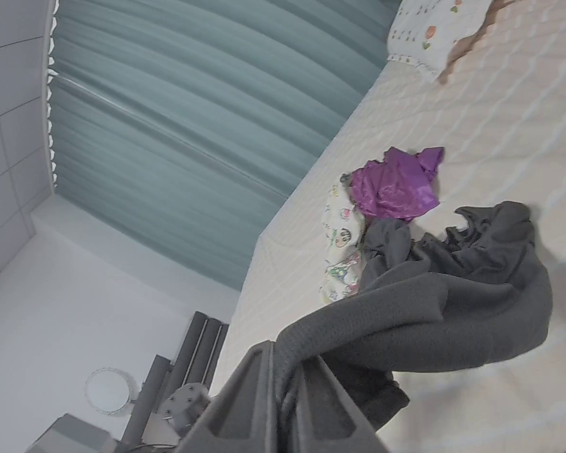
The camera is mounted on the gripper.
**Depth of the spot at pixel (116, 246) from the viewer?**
2637 millimetres

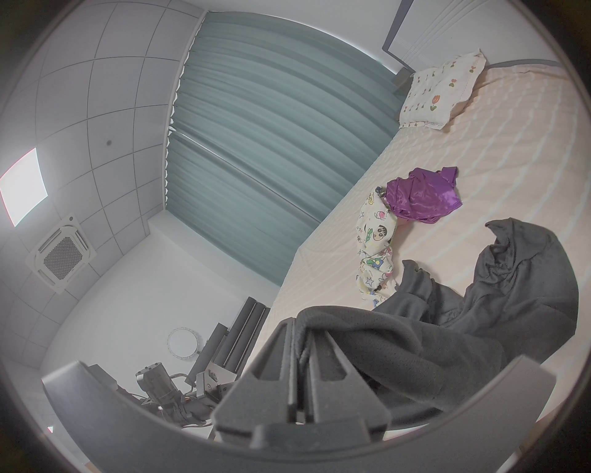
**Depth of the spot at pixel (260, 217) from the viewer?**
2153 millimetres

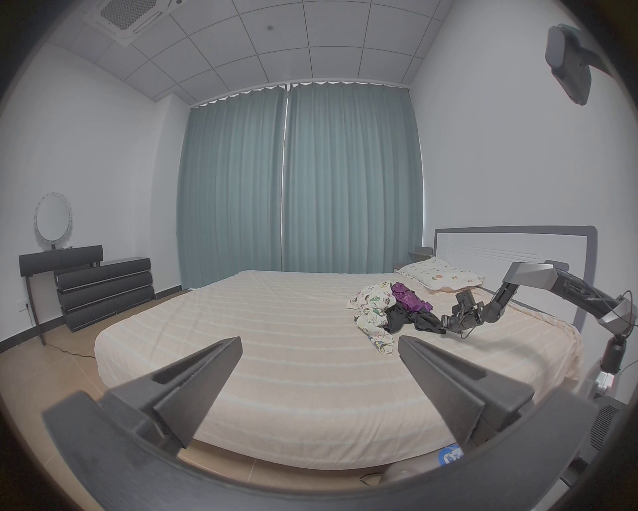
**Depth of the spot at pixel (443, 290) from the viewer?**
970 millimetres

